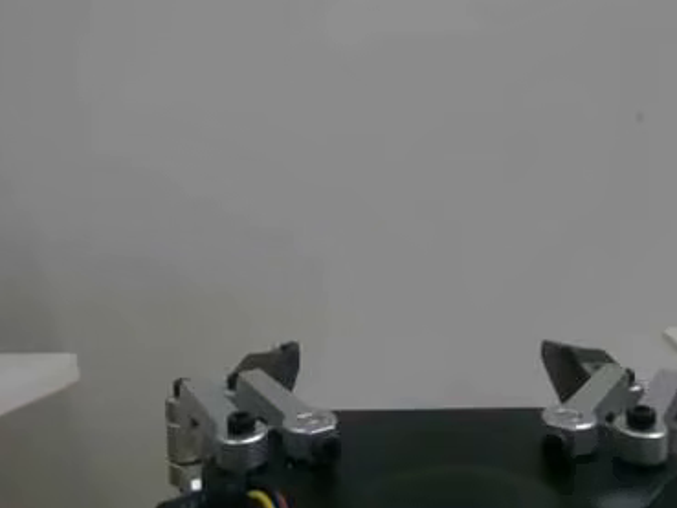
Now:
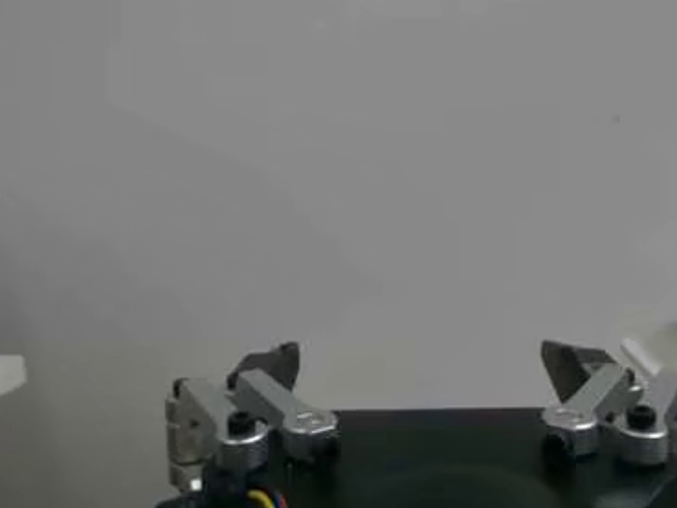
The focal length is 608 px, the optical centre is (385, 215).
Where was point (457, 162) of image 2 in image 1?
[484, 160]
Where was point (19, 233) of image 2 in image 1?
[54, 236]
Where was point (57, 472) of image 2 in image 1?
[94, 469]
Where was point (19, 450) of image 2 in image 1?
[56, 448]
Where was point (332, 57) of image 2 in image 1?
[360, 60]
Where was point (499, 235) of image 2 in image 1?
[527, 231]
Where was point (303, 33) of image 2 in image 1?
[331, 37]
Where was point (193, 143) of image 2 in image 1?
[224, 146]
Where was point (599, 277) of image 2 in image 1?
[625, 271]
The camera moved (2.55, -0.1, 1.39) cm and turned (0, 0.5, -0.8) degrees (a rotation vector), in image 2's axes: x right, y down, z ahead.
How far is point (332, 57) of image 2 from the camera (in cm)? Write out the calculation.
In image 1: (360, 60)
Lens distortion: small
Without the rotation = (360, 60) rotated by (0, -0.5, 0.8) degrees = (357, 60)
Parallax in x = 357 - 332 = 25 px
Pixels from centre = 357 - 385 = -28 px
Depth = (focal length * move right - pixels from centre * move ahead) / parallax = (608 * 2.55 - (-28) * 1.39) / 25 = (1550.4 - (-38.92)) / 25 = 1589.32 / 25 = 63.6 cm
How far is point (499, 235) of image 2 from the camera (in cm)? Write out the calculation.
In image 1: (527, 231)
Lens distortion: small
Without the rotation = (527, 231) rotated by (0, -0.5, 0.8) degrees = (521, 233)
Parallax in x = 521 - 499 = 22 px
Pixels from centre = 521 - 385 = 136 px
Depth = (focal length * move right - pixels from centre * move ahead) / parallax = (608 * 2.55 - 136 * 1.39) / 22 = (1550.4 - 189.04) / 22 = 1361.36 / 22 = 61.9 cm
